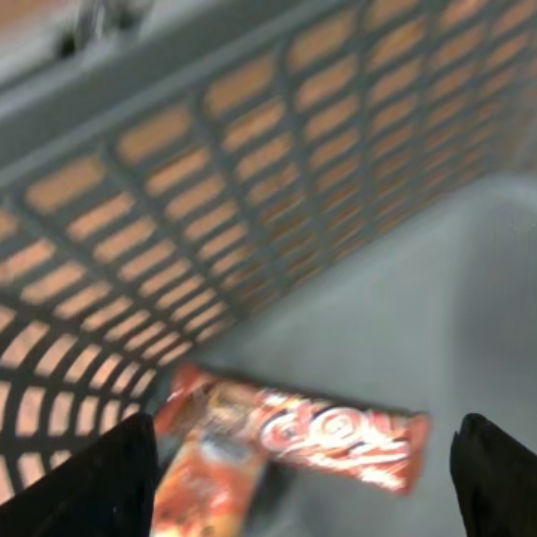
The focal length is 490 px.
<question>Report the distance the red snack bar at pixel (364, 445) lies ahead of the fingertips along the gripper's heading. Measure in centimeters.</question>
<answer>15.6</answer>
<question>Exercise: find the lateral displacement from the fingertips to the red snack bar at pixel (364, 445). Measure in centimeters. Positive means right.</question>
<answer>3.9</answer>
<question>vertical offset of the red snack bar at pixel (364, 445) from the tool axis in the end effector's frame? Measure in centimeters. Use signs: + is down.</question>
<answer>16.4</answer>
